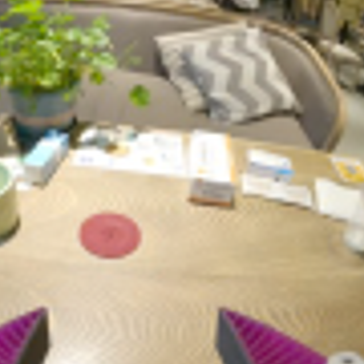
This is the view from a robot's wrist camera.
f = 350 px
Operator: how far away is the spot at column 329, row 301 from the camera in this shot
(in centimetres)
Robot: 47.4
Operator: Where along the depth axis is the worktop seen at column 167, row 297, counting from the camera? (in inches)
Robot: 17.4
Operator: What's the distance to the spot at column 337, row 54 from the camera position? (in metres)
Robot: 3.446
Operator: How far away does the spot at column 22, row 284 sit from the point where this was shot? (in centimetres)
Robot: 40.9
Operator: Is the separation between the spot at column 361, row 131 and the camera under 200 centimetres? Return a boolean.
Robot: false
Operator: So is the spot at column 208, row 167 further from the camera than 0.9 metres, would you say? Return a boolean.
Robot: false
